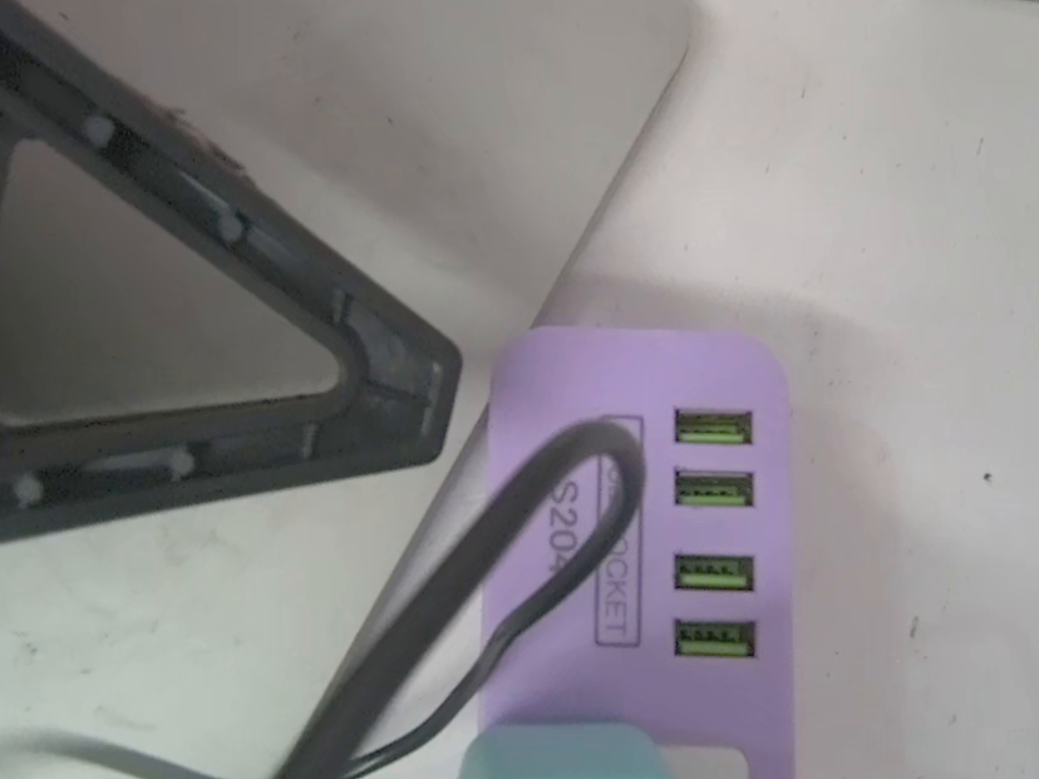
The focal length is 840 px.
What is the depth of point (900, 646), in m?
0.176
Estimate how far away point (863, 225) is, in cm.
19.3
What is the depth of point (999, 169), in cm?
19.9
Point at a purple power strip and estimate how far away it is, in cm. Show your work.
Position in the image: (592, 666)
Opposite edges: (528, 632), (792, 629)
Span in pixels = √((792 - 528)² + (632 - 629)²) = 264 px
Actual span ≈ 4.2 cm
Distance = focal length × actual span / span in pixels = 840 × 4.2 / 264 = 13.4 cm
